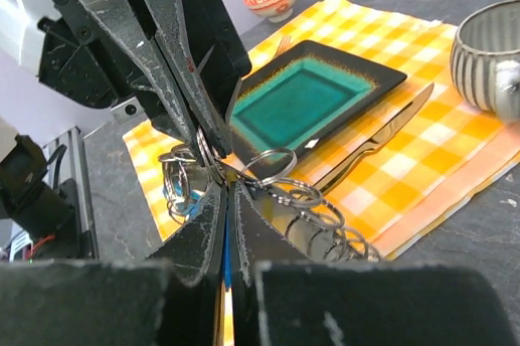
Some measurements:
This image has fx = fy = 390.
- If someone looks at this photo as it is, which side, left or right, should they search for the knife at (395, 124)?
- Right
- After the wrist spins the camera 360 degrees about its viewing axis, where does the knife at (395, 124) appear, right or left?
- Right
